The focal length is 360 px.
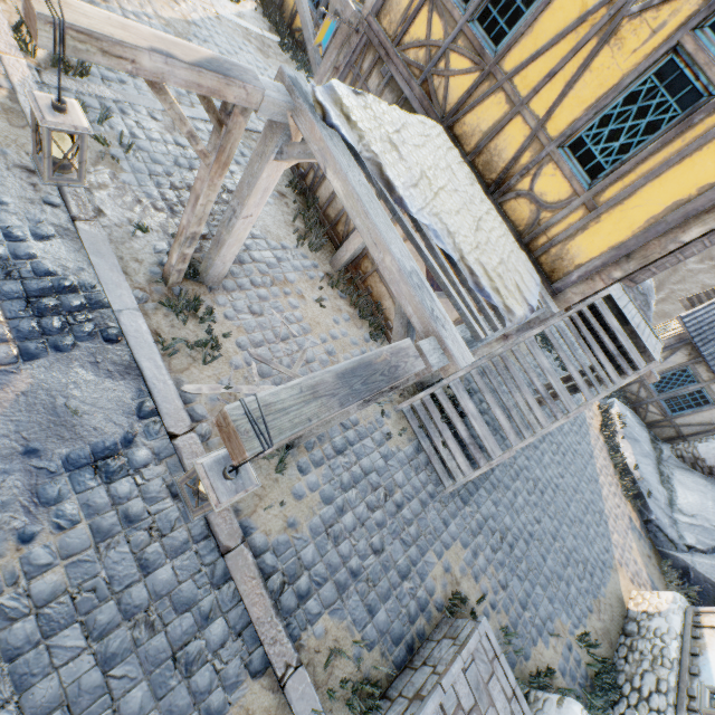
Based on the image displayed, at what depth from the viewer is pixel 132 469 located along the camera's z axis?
12.6 ft

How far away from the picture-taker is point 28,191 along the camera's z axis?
4461 mm

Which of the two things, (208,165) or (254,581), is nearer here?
(208,165)

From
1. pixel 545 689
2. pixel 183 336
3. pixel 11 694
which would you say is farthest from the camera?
pixel 545 689

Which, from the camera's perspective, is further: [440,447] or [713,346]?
[713,346]

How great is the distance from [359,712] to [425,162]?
6.40 metres

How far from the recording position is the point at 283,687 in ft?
12.2

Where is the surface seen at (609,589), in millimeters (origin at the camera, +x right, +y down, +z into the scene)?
(5737, 5279, 8141)

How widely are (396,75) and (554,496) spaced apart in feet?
30.4

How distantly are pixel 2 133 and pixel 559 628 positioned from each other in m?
11.6

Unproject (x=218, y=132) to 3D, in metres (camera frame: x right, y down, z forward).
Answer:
(-1.28, -2.07, 3.28)

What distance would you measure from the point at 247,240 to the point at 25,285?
10.3 feet

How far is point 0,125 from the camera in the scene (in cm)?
461

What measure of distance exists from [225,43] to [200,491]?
10937mm

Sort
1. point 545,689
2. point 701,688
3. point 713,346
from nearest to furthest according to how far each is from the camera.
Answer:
1. point 701,688
2. point 545,689
3. point 713,346

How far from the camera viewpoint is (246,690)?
3.59m

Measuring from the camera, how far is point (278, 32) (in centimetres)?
1055

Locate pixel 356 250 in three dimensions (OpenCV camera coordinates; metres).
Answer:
(-0.01, -2.06, 6.89)

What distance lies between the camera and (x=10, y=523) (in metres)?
3.14

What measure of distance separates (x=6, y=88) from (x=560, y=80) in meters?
7.35

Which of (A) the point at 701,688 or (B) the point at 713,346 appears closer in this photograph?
(A) the point at 701,688

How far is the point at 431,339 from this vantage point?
291 centimetres

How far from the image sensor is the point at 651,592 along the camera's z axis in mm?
8320
